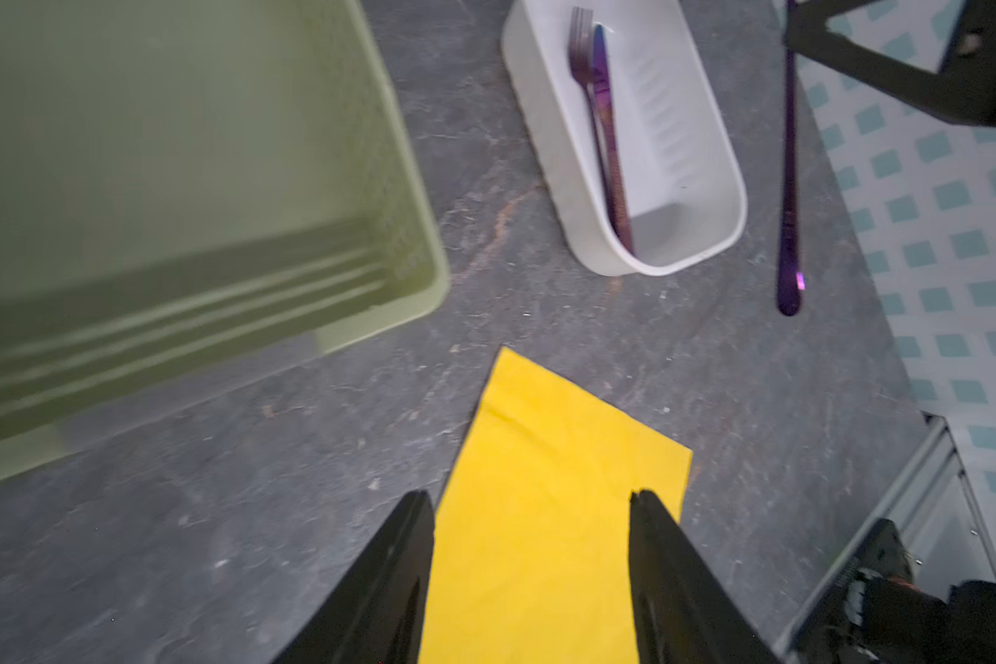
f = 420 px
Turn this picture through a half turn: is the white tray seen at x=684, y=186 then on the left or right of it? left
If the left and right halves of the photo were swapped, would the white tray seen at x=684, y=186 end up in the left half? yes
